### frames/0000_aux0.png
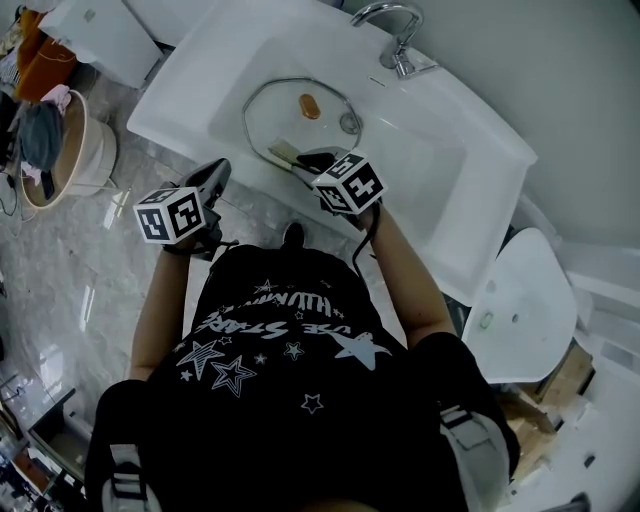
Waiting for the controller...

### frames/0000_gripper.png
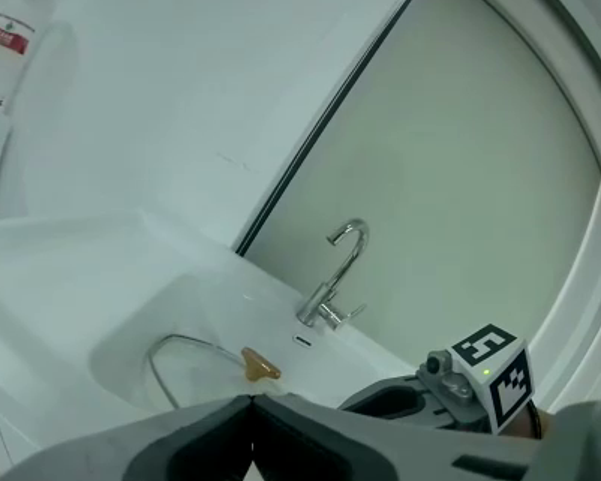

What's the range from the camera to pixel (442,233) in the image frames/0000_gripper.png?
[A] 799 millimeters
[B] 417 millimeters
[A]
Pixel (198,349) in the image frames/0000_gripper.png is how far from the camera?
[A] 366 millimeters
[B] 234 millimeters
[A]
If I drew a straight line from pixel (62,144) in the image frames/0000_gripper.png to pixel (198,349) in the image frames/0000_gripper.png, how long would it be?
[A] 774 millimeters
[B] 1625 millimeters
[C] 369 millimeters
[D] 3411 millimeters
[A]
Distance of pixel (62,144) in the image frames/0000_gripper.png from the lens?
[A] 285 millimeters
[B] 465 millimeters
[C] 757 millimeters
[B]
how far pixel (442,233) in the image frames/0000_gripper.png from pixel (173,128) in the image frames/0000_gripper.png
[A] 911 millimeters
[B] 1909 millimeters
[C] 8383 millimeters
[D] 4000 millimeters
[A]
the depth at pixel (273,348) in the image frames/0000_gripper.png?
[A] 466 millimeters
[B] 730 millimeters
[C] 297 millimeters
[A]
